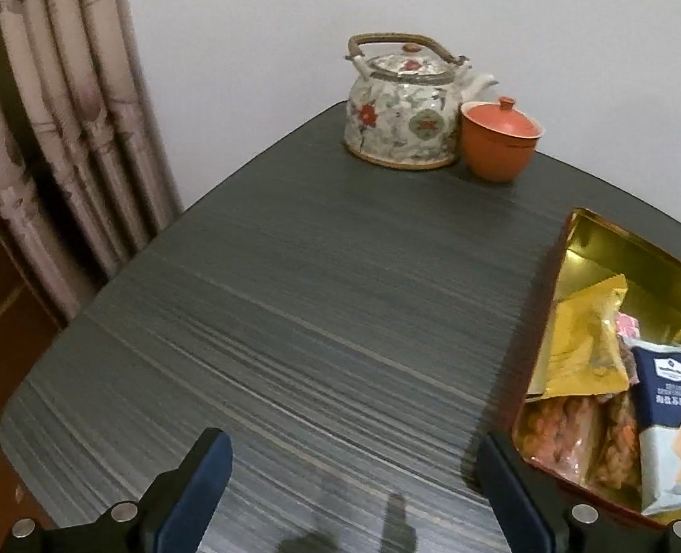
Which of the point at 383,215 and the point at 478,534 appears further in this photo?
the point at 383,215

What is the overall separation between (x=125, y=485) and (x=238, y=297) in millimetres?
153

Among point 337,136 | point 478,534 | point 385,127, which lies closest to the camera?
point 478,534

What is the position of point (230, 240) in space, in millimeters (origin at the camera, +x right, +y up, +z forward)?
(-93, 32, 318)

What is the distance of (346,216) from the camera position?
1.110ft

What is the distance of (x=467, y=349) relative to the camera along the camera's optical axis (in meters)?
0.242

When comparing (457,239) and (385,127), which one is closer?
(457,239)

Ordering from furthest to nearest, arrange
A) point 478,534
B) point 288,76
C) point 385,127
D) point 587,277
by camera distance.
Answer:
1. point 288,76
2. point 385,127
3. point 587,277
4. point 478,534

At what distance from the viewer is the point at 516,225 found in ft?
1.108

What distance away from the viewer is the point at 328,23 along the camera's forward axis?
476 millimetres

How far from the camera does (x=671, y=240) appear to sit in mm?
346

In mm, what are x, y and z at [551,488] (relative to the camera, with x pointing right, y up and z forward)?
(50, -48, 70)

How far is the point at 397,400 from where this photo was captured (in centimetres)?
21.7

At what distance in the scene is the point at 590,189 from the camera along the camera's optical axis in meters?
0.402

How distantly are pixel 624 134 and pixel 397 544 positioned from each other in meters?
0.508

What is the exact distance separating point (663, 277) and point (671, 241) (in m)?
0.151

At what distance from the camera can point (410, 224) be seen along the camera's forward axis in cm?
33.3

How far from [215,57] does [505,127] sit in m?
0.532

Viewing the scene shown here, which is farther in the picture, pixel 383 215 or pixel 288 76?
pixel 288 76

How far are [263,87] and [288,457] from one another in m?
0.605

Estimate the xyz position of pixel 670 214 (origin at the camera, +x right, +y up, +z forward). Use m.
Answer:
(0.448, 0.106, 0.380)

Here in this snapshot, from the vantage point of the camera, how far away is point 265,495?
177 millimetres

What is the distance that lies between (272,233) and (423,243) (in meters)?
0.127
